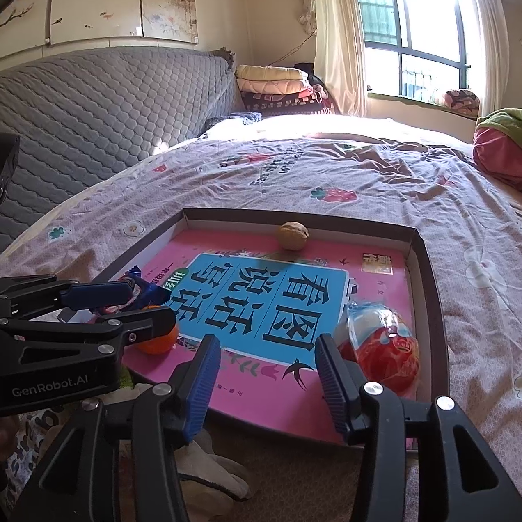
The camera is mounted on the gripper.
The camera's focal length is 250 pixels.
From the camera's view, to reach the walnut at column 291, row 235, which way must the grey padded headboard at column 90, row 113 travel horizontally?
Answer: Right.
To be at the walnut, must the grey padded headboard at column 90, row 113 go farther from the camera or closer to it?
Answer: Closer.
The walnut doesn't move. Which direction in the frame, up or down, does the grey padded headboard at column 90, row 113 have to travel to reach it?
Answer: Down.
